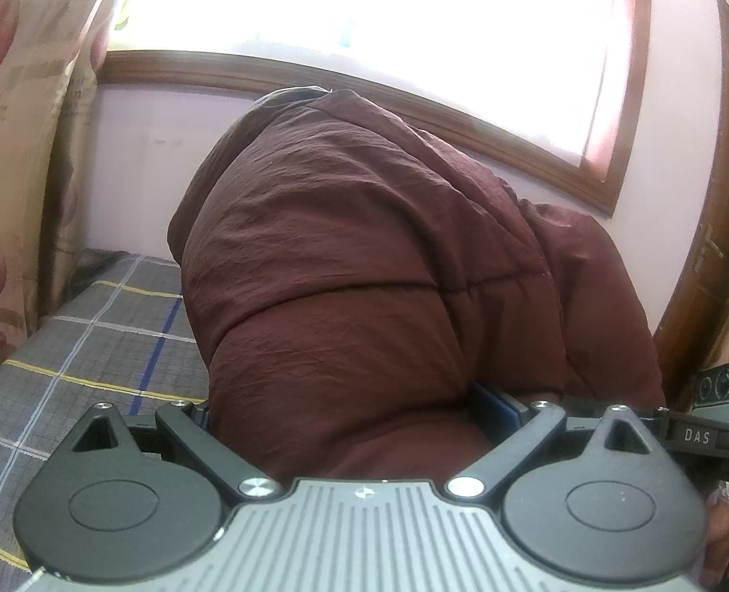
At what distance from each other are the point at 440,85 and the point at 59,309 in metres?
0.66

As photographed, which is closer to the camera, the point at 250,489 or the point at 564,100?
the point at 250,489

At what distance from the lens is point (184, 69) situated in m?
0.40

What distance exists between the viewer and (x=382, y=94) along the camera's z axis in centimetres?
49.4

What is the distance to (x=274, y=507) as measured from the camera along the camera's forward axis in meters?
0.06

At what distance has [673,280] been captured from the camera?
0.80 m

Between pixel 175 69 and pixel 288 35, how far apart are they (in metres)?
0.18

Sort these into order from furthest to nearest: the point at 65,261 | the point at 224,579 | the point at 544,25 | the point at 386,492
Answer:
1. the point at 544,25
2. the point at 65,261
3. the point at 386,492
4. the point at 224,579

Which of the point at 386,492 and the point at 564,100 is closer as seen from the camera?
the point at 386,492

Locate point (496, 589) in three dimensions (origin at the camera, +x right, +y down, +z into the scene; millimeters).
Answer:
(19, 42, 37)

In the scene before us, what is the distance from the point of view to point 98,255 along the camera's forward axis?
18.08 inches

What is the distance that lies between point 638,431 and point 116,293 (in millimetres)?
533

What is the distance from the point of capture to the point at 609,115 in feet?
1.93

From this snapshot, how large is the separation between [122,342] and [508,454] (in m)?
0.40

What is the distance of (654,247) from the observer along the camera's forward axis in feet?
2.43

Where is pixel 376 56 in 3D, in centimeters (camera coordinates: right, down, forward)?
(1.8, -37.6, 47.5)

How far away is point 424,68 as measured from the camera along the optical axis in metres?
0.49

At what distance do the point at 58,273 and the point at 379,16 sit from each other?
0.67 meters

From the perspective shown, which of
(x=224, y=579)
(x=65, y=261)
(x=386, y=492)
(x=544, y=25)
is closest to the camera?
(x=224, y=579)

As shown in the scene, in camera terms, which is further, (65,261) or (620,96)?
(620,96)

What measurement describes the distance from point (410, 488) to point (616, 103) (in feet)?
2.90

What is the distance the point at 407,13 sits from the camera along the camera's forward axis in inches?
19.22

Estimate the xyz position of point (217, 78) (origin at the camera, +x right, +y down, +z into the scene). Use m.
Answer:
(-0.211, -0.314, 0.419)
